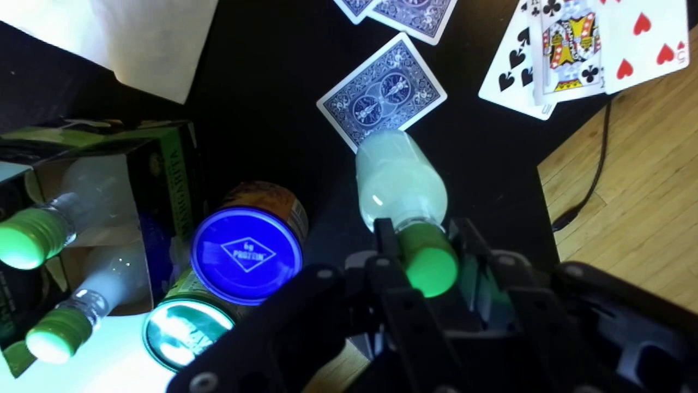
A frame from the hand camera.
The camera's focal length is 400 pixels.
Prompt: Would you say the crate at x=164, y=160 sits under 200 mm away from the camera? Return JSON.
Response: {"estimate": false}

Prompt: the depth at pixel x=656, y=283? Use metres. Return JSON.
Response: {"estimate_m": 1.302}

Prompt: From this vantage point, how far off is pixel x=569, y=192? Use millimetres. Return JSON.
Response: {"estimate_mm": 1143}

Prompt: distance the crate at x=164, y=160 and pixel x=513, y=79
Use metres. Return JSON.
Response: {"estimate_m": 0.267}

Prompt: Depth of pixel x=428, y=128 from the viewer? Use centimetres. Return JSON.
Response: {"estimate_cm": 33.1}

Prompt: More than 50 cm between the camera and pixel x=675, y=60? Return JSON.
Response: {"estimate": false}

